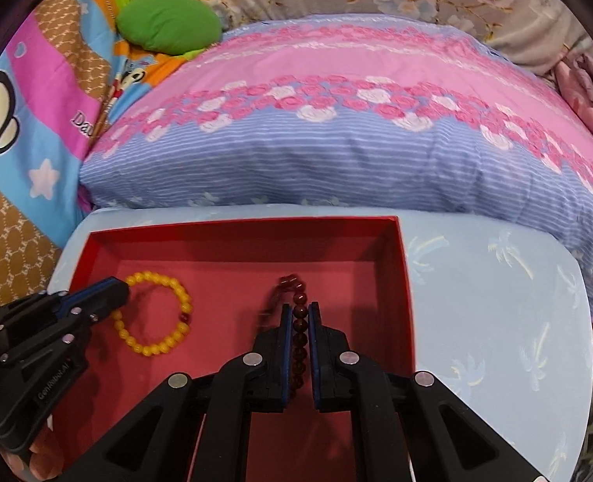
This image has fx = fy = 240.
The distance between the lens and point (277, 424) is 11.2 cm.
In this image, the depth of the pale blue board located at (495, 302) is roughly 12.5 cm.
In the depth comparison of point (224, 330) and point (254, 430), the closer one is point (254, 430).
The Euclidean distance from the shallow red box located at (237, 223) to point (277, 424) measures 12.2 cm.
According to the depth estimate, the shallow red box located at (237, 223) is 13.6 cm from the camera.
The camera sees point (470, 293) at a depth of 13.3 cm.
